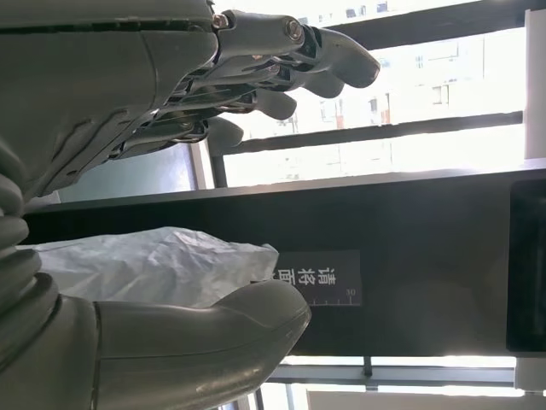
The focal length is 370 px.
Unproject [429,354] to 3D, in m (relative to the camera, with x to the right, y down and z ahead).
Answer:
(0.117, 0.112, 0.273)

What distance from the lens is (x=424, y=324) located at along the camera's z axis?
0.878 ft

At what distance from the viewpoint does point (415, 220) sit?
0.252m

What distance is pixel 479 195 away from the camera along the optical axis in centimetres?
24.0

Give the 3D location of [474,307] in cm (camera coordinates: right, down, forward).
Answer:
(14.3, 7.2, 25.7)

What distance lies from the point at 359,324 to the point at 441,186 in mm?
118

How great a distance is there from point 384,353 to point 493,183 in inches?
5.79

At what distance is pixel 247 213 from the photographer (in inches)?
10.95

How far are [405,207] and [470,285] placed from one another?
0.235 feet

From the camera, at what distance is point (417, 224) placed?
25.2 centimetres

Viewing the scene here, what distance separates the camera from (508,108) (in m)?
1.525

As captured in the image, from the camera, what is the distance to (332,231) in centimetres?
26.7

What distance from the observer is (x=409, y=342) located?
0.274 metres

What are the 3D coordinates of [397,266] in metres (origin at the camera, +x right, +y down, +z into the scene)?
(0.089, 0.044, 0.262)

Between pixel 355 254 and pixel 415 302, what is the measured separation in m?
0.056

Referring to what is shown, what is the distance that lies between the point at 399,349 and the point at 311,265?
3.68 inches

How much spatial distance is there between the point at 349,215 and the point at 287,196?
47mm

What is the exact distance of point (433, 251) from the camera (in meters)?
0.254
